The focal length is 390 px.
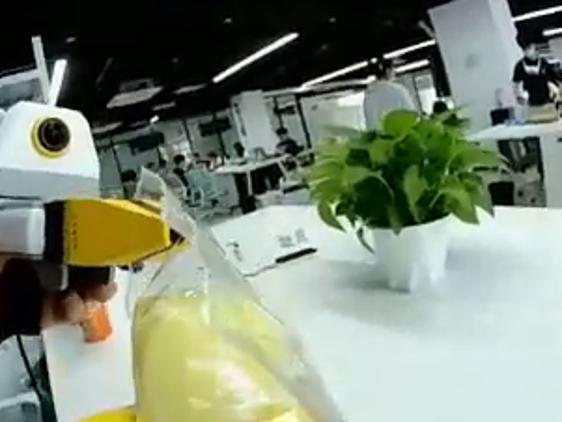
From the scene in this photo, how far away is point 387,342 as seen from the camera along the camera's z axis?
55.2 centimetres

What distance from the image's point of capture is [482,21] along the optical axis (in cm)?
446.0

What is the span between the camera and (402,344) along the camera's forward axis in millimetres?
534

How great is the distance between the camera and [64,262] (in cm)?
14.4

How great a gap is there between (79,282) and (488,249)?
818mm

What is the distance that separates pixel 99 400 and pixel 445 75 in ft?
19.794

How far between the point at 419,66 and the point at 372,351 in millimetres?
6140

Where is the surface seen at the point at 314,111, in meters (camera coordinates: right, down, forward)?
(0.562, -1.558, 6.050)

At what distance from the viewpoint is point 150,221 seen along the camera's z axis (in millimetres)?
131

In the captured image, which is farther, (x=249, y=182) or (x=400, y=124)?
(x=249, y=182)

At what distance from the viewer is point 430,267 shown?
673 millimetres

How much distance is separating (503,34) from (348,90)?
8.610 feet

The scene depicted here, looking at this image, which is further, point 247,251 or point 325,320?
point 247,251

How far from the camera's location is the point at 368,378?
0.477m

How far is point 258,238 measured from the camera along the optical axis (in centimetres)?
135.8

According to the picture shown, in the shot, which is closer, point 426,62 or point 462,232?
point 462,232

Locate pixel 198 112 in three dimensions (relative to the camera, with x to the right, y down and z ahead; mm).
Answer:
(-1274, -1582, 6070)

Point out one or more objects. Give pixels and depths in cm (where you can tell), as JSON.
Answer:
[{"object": "white table", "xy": [533, 385]}, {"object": "potted plant", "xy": [407, 191], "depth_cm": 57.6}]
